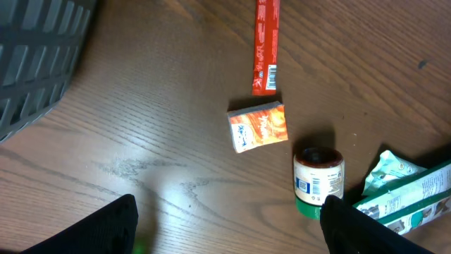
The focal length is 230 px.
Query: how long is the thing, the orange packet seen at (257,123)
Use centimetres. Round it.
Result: 7 cm.
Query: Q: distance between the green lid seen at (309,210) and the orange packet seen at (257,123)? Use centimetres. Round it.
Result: I get 15 cm.
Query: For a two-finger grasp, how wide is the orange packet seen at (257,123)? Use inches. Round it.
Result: I'd put it at 2 in.
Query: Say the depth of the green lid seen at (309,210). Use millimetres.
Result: The green lid seen at (309,210) sits about 321 mm away.
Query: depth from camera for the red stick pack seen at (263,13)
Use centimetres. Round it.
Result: Estimated at 28 cm.
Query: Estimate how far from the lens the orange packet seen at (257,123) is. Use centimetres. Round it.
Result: Around 29 cm.
